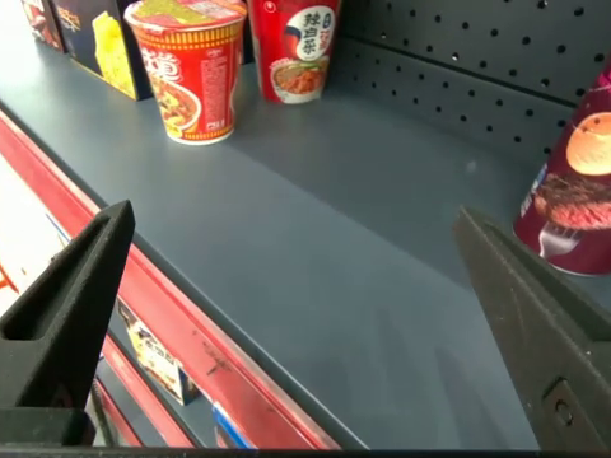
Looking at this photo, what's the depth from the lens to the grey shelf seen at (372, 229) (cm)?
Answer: I'd estimate 32.1 cm.
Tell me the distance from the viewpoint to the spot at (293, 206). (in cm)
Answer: Depth: 33.6 cm.
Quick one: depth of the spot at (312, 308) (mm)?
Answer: 275 mm from the camera.
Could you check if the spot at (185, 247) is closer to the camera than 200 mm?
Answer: No.
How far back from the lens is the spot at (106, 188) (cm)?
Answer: Close to 34.2 cm.
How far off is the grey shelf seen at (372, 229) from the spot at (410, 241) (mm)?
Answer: 29 mm
